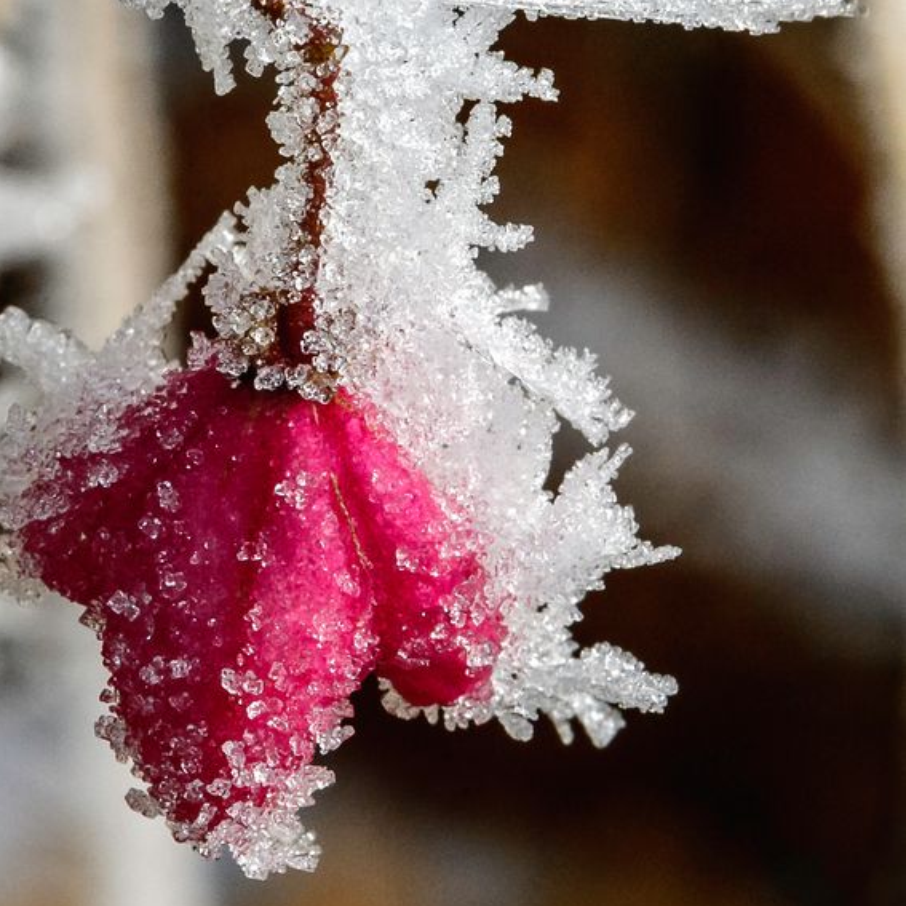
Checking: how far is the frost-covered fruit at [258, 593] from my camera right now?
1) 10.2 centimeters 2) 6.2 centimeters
2
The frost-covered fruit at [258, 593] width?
1.3 centimeters
